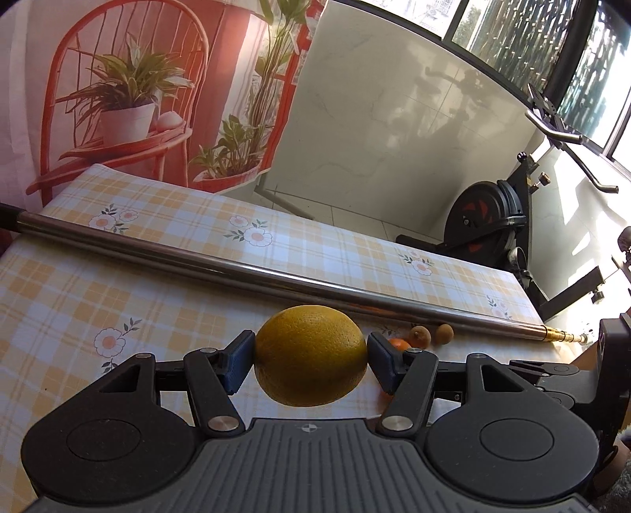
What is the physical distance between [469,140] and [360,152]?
59.3 centimetres

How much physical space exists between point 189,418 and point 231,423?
178 mm

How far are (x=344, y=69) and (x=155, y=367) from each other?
130.6 centimetres

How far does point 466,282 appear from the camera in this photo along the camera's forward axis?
1.573ft

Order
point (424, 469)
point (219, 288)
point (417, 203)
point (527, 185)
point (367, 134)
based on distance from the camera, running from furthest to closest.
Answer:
point (417, 203)
point (367, 134)
point (527, 185)
point (219, 288)
point (424, 469)

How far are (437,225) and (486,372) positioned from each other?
1.682 m

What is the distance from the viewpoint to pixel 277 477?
43 millimetres

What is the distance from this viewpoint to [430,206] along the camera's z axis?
1514mm

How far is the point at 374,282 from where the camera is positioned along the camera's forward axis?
0.395 m

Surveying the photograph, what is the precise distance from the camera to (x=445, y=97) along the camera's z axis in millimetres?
1120

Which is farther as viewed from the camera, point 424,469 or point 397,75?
point 397,75

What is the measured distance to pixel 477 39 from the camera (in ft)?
3.302

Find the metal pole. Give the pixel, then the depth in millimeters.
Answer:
(237, 266), 296 millimeters

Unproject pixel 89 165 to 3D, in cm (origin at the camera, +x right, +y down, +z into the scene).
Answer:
(-45.1, -20.8, 45.2)

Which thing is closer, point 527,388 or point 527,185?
point 527,388

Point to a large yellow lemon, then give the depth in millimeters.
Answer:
[310,355], 116 millimeters

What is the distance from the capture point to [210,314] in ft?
0.904

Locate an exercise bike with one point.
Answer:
(489, 221)

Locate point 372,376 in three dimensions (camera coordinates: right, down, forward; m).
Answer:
(0.064, 0.112, 0.283)

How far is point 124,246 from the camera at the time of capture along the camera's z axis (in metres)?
0.267
